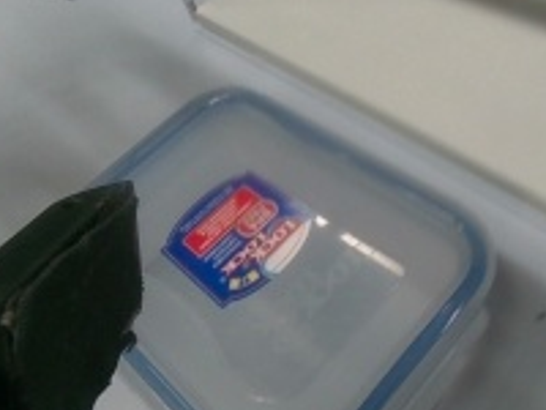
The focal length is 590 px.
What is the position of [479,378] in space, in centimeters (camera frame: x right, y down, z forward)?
(6.4, 5.4, 18.1)

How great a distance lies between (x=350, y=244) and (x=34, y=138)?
20.7cm

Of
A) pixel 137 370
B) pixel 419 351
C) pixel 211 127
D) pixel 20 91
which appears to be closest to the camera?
pixel 419 351

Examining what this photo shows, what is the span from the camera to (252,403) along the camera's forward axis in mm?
145

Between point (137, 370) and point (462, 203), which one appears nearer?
point (137, 370)

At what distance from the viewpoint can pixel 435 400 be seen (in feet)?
0.593

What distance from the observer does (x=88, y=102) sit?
0.314 metres

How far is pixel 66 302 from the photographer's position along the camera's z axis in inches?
2.90

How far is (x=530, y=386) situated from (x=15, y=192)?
235 millimetres

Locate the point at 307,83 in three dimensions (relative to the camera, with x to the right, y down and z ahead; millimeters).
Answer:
(16, -56, 271)

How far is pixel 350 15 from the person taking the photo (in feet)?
0.920

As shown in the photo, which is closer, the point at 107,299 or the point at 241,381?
the point at 107,299

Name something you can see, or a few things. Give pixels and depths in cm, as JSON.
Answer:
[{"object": "box", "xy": [304, 282], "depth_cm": 15.9}]

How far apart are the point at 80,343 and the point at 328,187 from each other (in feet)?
0.365

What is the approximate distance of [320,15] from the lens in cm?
28.6

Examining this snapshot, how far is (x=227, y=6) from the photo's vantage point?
310 millimetres

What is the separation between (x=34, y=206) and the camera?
0.912 ft

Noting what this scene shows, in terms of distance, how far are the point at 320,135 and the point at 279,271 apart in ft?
0.172
